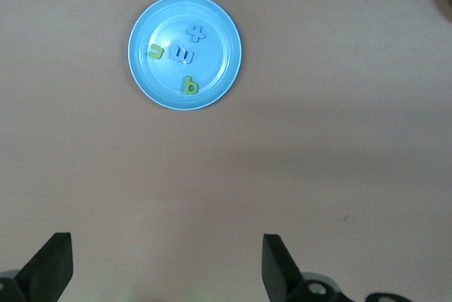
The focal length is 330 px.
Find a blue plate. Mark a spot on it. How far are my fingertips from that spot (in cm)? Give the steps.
Where the fingertips would meet: at (166, 252), depth ≈ 16.4 cm
Blue plate: at (185, 48), depth ≈ 58.6 cm
Ahead = object depth - fingertip depth = 58.6 - 16.4 = 42.2 cm
Right of the fingertips ≈ 0.8 cm
Down from the fingertips ≈ -20.9 cm
Distance = √(ahead² + right² + down²) = √(42.2² + 0.8² + (-20.9)²) = 47.1 cm
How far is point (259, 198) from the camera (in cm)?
65.1
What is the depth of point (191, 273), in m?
0.687
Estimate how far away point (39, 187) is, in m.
0.651
